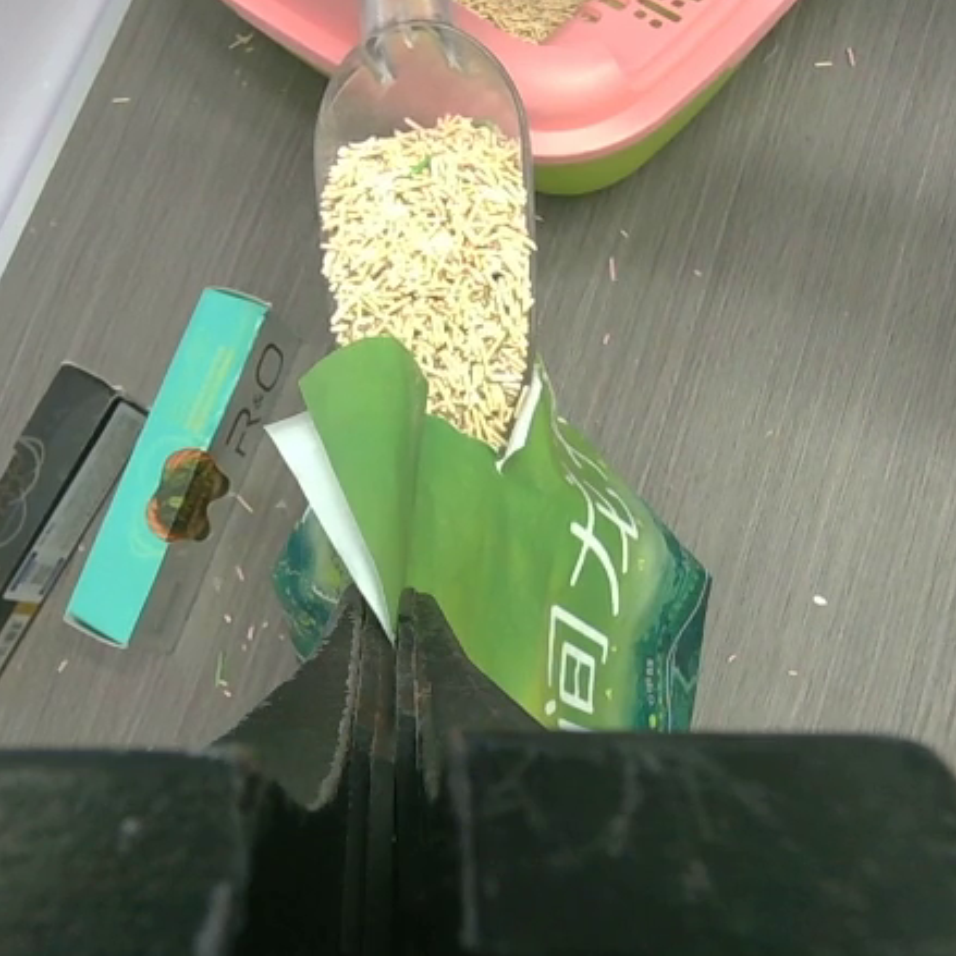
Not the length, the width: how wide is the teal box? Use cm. The teal box is roughly 5 cm across.
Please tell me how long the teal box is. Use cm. The estimated length of the teal box is 19 cm.
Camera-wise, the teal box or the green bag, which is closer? Comparing the teal box with the green bag, the nearer to the camera is the green bag.
